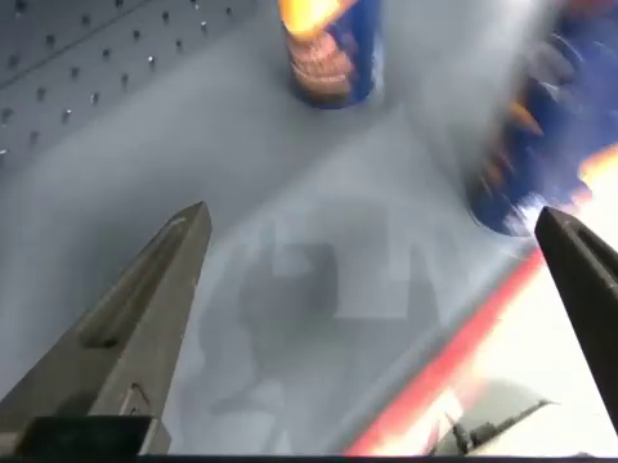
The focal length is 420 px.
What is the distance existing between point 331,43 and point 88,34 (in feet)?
0.581

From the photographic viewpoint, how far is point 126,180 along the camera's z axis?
1.022 feet

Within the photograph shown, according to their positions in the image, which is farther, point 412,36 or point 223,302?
point 412,36

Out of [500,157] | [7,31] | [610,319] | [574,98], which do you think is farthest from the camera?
[7,31]

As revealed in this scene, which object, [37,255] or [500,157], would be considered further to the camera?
[37,255]

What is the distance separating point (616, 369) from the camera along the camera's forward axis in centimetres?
8.6

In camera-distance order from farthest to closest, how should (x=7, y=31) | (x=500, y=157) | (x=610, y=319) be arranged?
(x=7, y=31) → (x=500, y=157) → (x=610, y=319)

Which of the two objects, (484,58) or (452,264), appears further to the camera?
(484,58)

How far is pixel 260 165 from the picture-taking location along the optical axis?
0.300m

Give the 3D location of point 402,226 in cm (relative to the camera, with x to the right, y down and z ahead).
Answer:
(6.0, -0.2, 26.1)

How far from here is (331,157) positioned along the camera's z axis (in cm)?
29.4

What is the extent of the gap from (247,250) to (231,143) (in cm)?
8.9

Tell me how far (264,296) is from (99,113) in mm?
211

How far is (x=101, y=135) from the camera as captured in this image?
33.5 centimetres

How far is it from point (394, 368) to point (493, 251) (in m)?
0.093

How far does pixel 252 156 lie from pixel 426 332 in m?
0.171

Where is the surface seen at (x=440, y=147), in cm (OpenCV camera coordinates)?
(9.2, -5.8, 28.3)

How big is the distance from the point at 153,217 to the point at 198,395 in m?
0.124

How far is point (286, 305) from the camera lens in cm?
25.0

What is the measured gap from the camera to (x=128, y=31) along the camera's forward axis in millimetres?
322

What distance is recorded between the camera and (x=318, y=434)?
0.704ft

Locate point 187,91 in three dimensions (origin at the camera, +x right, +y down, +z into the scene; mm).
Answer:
(-96, -111, 345)

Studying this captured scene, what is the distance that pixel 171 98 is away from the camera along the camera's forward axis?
0.344 meters
